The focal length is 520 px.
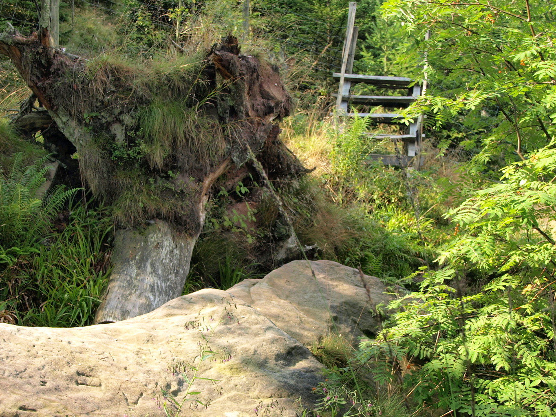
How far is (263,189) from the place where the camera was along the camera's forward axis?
18.8 feet

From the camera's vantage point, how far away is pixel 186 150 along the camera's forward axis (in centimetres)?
470

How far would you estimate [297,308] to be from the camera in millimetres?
3723

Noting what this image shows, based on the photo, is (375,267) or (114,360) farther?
(375,267)

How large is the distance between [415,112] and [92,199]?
113 inches

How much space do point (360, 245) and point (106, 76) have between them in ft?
11.2

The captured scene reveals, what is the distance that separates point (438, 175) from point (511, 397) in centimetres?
685

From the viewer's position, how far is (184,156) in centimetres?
470

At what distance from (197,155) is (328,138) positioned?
3.71 metres

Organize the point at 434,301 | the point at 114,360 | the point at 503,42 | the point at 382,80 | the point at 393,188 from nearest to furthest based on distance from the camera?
the point at 114,360, the point at 434,301, the point at 503,42, the point at 393,188, the point at 382,80

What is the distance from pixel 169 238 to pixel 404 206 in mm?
4722

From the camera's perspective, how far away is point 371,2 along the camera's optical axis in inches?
551

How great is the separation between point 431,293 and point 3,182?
3301 millimetres

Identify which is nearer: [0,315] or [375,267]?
[0,315]

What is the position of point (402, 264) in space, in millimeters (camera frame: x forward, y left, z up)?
(6096, -1448, -653)

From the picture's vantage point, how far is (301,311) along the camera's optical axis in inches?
146

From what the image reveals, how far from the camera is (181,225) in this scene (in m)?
4.58

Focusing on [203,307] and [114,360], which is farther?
[203,307]

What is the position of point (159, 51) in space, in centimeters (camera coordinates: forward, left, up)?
(535, 124, 164)

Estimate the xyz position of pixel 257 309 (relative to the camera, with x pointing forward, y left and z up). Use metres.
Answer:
(3.36, 0.14, -0.66)

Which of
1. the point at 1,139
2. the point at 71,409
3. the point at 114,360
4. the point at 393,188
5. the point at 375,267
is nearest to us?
the point at 71,409

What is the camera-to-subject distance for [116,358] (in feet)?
7.68

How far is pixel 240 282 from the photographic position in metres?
4.31
